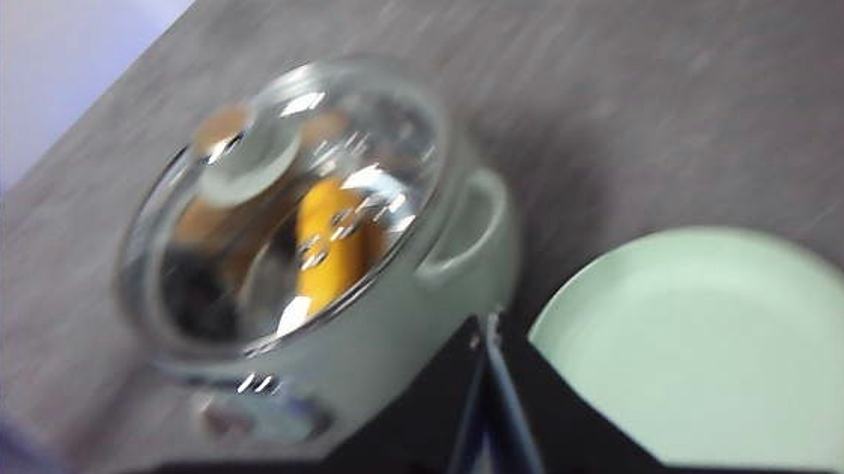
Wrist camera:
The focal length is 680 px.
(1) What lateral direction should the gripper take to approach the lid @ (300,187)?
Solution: Left
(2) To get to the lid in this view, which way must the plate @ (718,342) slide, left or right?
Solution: Left
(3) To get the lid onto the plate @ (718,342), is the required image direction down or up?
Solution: Down
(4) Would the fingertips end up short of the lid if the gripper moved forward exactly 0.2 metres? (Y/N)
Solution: Y
